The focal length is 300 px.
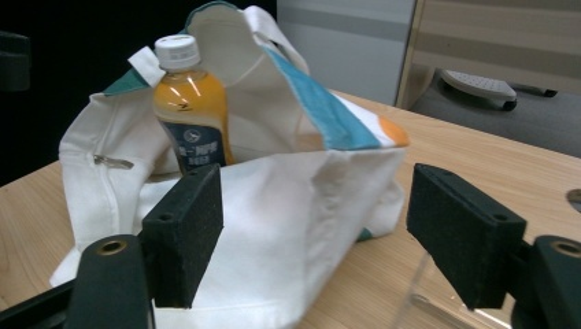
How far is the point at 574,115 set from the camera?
1.50 metres

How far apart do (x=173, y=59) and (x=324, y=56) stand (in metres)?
1.45

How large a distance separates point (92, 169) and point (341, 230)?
226 millimetres

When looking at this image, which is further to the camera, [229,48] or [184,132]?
[229,48]

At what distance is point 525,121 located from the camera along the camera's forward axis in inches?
58.15

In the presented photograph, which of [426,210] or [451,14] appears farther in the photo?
[451,14]

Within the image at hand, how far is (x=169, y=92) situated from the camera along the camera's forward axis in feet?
0.74

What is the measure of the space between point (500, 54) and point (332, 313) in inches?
50.96

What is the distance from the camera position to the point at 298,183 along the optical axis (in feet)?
0.86

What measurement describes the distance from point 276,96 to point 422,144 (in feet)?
0.68

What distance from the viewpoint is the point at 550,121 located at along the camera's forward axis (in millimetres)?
1470

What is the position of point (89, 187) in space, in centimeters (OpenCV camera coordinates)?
(-16.4, 1.8, 24.2)

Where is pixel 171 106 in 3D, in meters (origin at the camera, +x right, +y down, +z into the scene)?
(-0.089, -0.045, 0.224)

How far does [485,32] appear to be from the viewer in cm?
111.2

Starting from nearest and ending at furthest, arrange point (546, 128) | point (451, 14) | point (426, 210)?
point (426, 210)
point (451, 14)
point (546, 128)

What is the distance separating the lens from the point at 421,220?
96 mm

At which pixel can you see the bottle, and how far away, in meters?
(191, 115), 0.229 meters

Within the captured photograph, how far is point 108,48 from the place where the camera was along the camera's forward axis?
83.5cm
